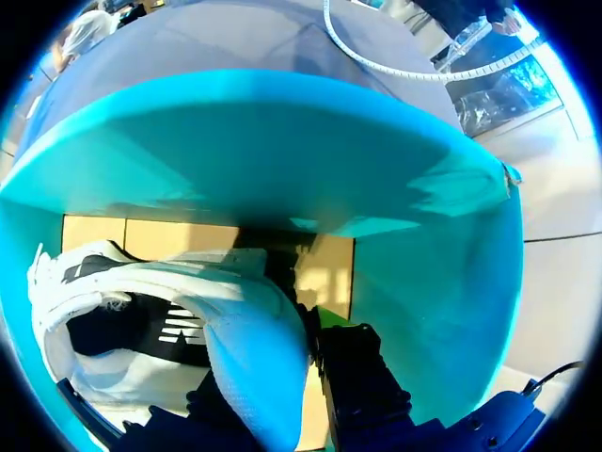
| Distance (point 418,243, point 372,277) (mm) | 51 |
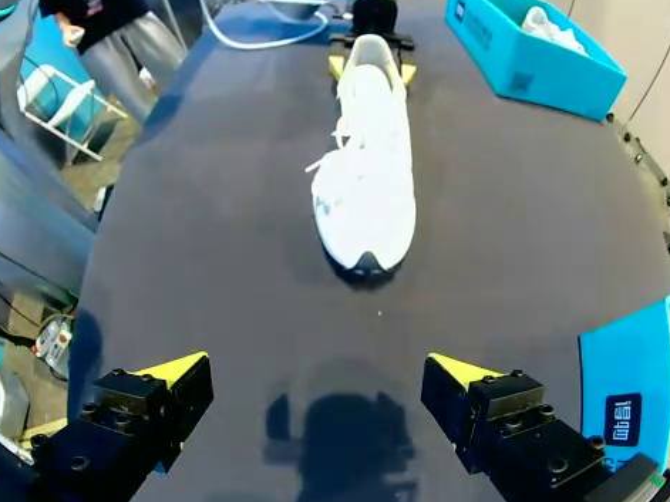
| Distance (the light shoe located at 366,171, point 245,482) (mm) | 321 |
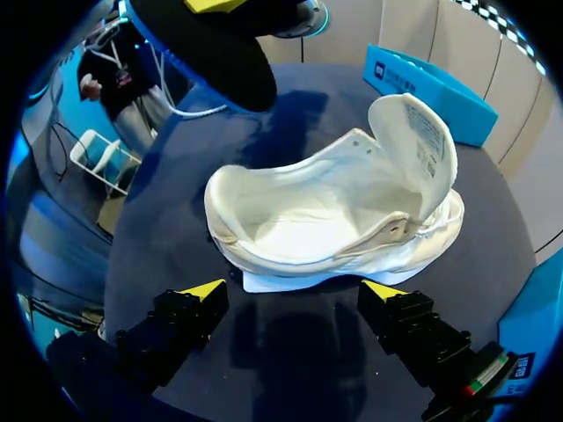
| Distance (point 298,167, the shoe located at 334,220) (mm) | 74 |
